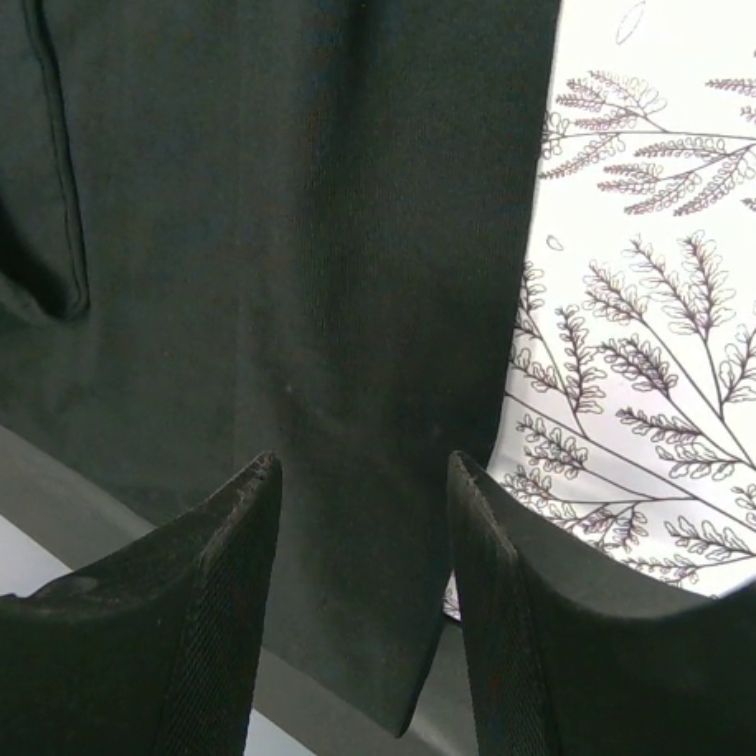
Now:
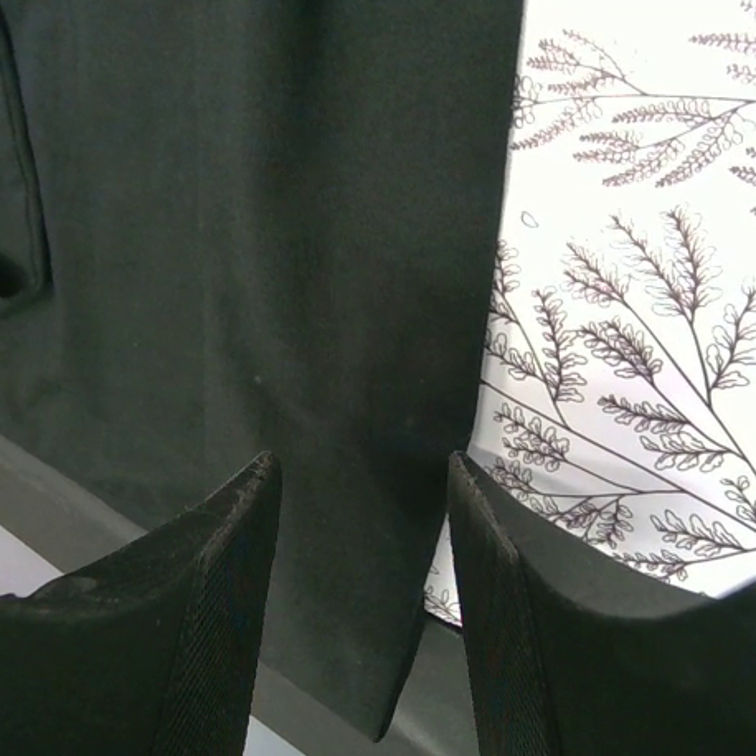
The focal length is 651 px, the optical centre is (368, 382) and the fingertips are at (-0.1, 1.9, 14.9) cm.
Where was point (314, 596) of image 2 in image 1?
[340, 597]
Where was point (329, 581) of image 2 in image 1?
[354, 582]
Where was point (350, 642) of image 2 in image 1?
[375, 641]
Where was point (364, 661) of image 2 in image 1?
[387, 659]
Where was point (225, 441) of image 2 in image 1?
[253, 448]
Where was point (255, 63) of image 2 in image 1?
[301, 95]
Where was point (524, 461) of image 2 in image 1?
[544, 469]
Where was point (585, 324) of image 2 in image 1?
[605, 340]
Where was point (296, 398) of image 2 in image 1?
[325, 407]
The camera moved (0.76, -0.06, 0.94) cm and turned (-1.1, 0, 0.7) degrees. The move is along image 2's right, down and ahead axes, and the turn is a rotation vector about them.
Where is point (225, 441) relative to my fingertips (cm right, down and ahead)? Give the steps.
In image 1: (253, 448)
Lens distortion: small
Without the rotation = (253, 448) rotated by (1.1, 0, -0.7) degrees = (254, 437)
Shift in x = 254 − 225 = 29 px
Pixels from centre = 254 − 368 = -114 px
Depth = (focal length × move right − pixels from centre × move ahead) / shift = (651 × 0.76 − (-114) × 0.94) / 29 = (494.76 − (-107.16)) / 29 = 601.92 / 29 = 20.8 cm
Right of the camera = (x − centre x) × depth / focal length = (225 − 368) × 20.8 / 651 = -4.6 cm
Down from the camera = (y − centre y) × depth / focal length = (441 − 382) × 20.8 / 651 = 1.9 cm
From the fingertips = (right, down, depth) − fingertips = (-4.6, 1.9, 20.8) − (-0.1, 1.9, 14.9) = (-4.5, 0.0, 5.9) cm
Between the fingers? no
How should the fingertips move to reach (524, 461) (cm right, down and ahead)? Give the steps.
In image 1: (544, 469)
Lens distortion: small
Without the rotation = (544, 469) rotated by (1.1, 0, -0.7) degrees = (545, 454)
Shift in x = 545 − 524 = 21 px
Pixels from centre = 545 − 368 = 177 px
Depth = (focal length × move right − pixels from centre × move ahead) / shift = (651 × 0.76 − 177 × 0.94) / 21 = (494.76 − 166.38) / 21 = 328.38 / 21 = 15.6 cm
Right of the camera = (x − centre x) × depth / focal length = (524 − 368) × 15.6 / 651 = 3.7 cm
Down from the camera = (y − centre y) × depth / focal length = (461 − 382) × 15.6 / 651 = 1.9 cm
From the fingertips = (right, down, depth) − fingertips = (3.7, 1.9, 15.6) − (-0.1, 1.9, 14.9) = (3.8, 0.0, 0.7) cm
Between the fingers? maybe
